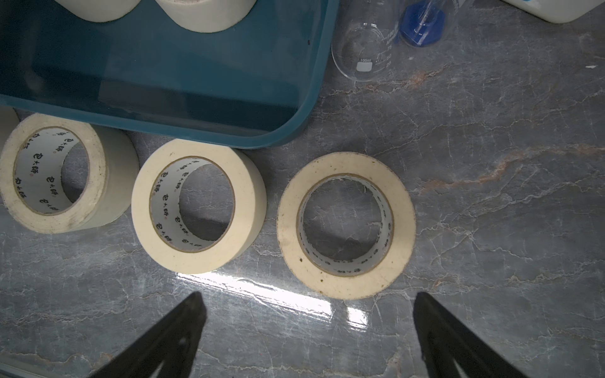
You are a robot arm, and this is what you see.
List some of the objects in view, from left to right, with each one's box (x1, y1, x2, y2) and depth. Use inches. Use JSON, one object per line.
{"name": "blue plastic tray", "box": [0, 0, 338, 148], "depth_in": 8.9}
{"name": "masking tape roll", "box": [132, 139, 267, 274], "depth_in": 7.7}
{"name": "masking tape roll", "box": [277, 152, 416, 300], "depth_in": 6.9}
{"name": "clear blue plastic bottle", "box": [399, 0, 474, 47], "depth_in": 8.1}

